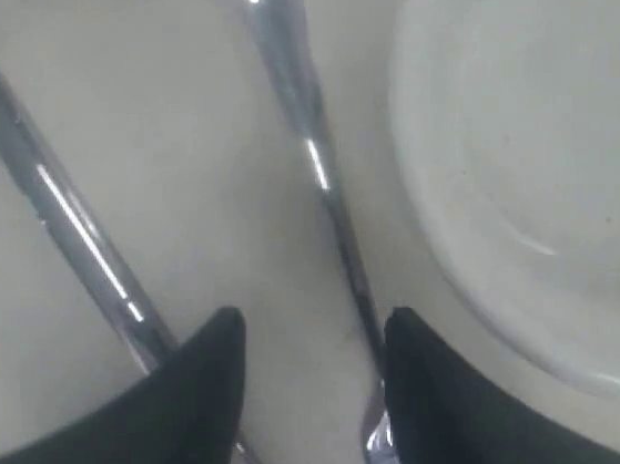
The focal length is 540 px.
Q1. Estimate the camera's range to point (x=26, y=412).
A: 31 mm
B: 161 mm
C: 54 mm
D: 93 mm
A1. B

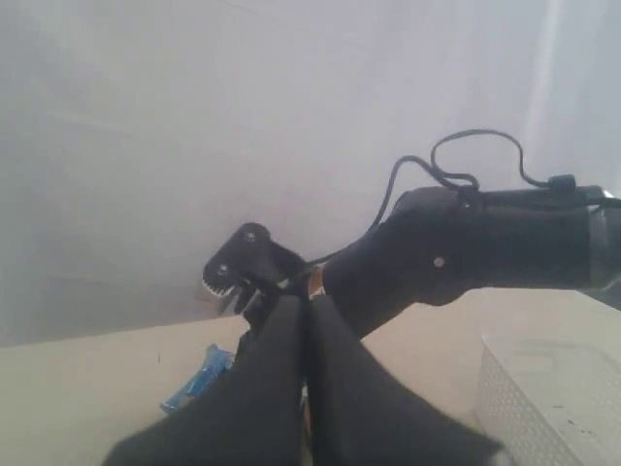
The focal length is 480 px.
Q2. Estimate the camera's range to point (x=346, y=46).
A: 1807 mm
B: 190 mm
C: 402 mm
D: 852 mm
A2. D

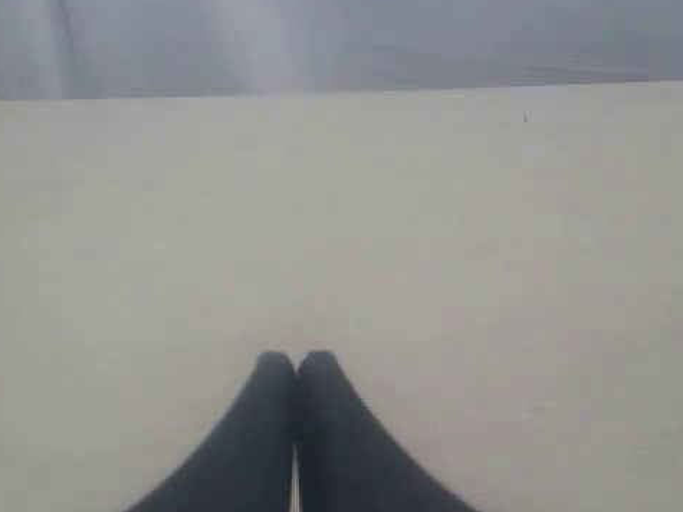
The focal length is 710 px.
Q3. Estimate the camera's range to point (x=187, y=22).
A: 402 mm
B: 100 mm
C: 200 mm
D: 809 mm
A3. D

